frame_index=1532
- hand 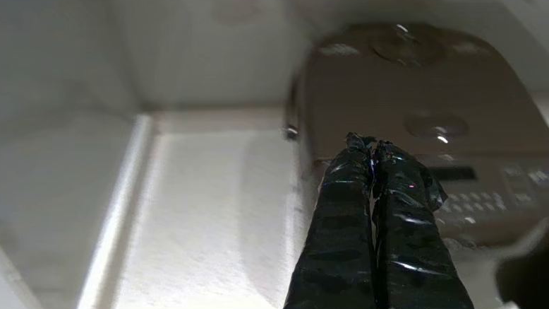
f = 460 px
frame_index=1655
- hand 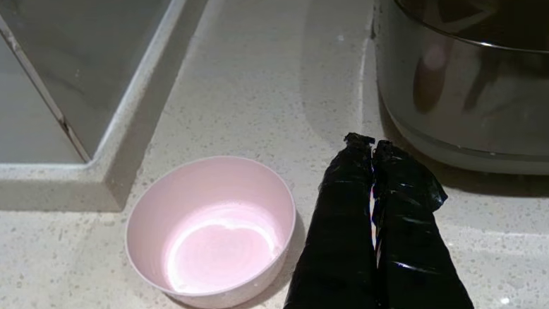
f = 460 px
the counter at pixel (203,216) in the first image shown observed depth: 61.1 centimetres
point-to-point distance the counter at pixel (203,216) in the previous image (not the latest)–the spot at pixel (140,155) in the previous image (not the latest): 13.5 centimetres
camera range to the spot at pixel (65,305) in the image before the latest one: 43.7 centimetres
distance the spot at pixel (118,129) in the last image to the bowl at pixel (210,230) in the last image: 12.0 centimetres
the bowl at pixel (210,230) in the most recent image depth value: 36.8 centimetres
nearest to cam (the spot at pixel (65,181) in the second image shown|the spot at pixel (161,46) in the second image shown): the spot at pixel (65,181) in the second image shown
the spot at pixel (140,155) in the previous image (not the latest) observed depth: 66.7 centimetres
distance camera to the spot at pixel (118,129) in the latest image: 40.7 centimetres
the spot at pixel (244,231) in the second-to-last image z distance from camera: 58.8 centimetres
